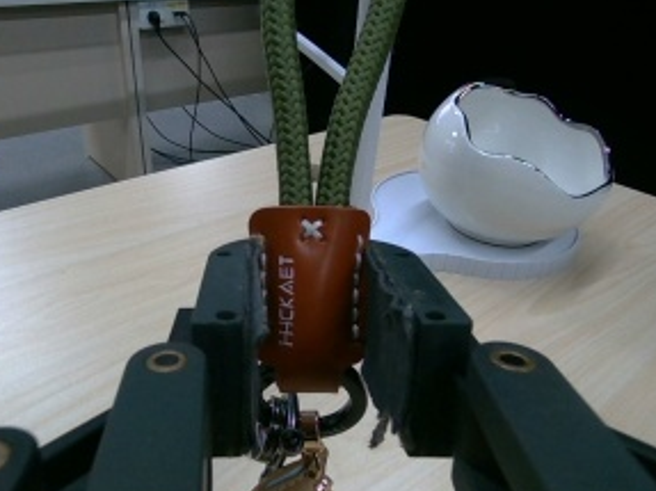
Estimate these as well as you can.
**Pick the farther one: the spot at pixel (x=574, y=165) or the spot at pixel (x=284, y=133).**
That's the spot at pixel (x=574, y=165).

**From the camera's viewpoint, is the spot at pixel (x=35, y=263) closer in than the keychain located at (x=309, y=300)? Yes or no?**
No

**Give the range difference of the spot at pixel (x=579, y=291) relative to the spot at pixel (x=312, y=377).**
By about 27.7cm.

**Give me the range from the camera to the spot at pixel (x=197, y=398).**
About 6.0cm from the camera.

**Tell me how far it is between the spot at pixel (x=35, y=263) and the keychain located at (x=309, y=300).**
It's about 32.0cm.

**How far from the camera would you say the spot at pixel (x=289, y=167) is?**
Depth: 10.3cm.

